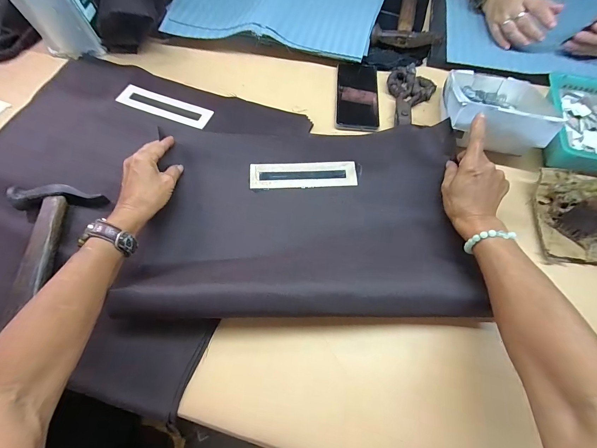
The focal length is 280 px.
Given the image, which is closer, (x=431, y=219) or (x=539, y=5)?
(x=431, y=219)

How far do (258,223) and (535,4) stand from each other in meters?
0.57

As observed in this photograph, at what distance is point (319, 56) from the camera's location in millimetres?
513

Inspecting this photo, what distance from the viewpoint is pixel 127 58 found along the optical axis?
519 mm

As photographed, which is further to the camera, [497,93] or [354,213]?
[497,93]

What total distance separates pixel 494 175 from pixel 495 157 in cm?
14.5

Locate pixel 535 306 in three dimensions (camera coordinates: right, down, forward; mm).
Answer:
(212, 74, 249)

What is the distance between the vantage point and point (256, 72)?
521 mm

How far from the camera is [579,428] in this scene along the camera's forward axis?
197mm

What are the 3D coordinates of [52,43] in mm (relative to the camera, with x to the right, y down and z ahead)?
(-447, -328, 506)

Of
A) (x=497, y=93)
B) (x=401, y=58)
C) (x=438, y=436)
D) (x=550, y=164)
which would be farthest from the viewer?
(x=401, y=58)

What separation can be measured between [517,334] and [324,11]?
0.61 m

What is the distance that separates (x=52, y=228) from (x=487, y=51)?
0.77 meters

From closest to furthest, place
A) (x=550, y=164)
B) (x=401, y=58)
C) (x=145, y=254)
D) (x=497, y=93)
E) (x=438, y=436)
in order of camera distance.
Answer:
1. (x=438, y=436)
2. (x=145, y=254)
3. (x=550, y=164)
4. (x=497, y=93)
5. (x=401, y=58)

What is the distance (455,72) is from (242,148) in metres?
0.37

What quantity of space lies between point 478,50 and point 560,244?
1.266 ft

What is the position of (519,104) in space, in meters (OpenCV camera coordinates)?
(0.372, -0.200, 0.467)

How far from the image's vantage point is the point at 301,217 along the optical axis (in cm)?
39.5

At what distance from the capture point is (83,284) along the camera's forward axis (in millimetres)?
264

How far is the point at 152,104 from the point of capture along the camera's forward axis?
45.9cm

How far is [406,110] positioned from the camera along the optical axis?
1.505 ft

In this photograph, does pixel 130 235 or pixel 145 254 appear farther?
pixel 145 254

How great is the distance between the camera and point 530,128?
369 mm
